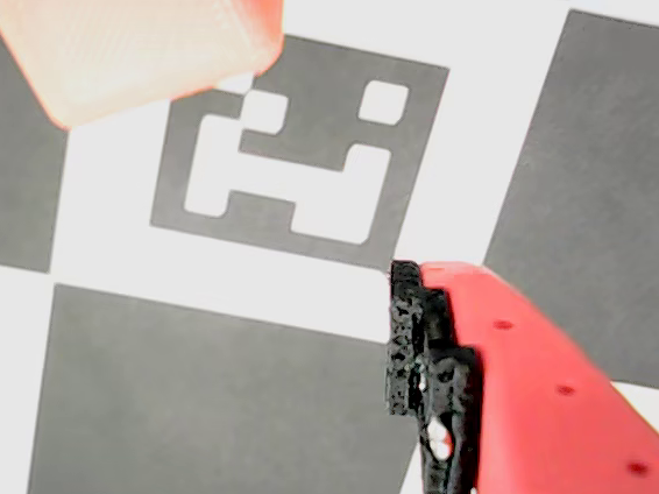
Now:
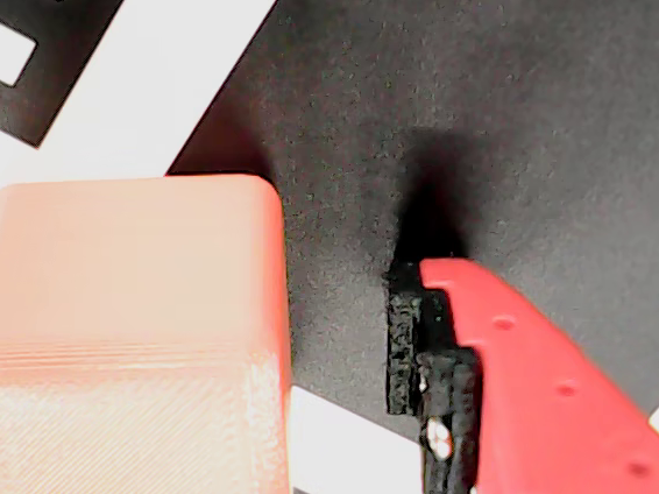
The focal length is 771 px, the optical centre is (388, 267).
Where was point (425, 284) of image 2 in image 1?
on the gripper
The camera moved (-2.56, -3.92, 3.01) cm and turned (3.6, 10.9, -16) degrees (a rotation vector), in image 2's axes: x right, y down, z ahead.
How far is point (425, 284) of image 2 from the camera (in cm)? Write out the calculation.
Same point in image 1: it moves with the camera, so can't triangulate
Depth ≈ 12.7 cm
